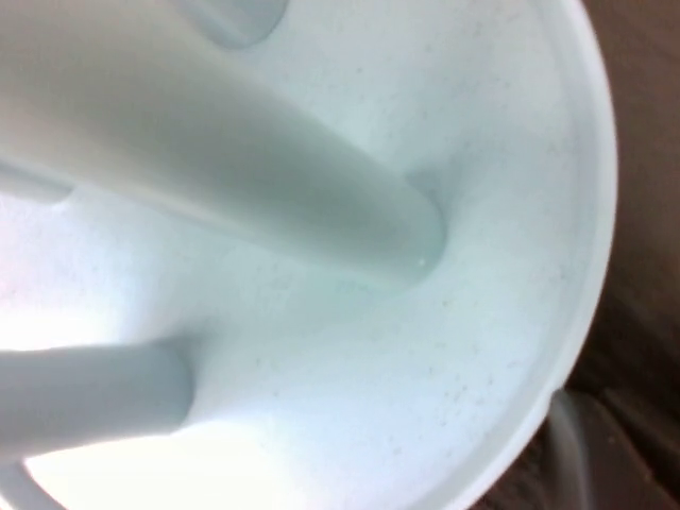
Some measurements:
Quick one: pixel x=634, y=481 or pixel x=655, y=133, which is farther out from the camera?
pixel x=655, y=133
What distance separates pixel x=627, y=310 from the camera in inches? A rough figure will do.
6 in
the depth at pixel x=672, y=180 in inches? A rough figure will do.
6 in
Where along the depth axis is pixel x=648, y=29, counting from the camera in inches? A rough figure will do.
6 in
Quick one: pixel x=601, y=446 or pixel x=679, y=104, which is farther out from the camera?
pixel x=679, y=104
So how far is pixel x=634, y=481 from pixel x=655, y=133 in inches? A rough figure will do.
4 in
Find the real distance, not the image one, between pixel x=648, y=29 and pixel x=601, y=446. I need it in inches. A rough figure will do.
5 in
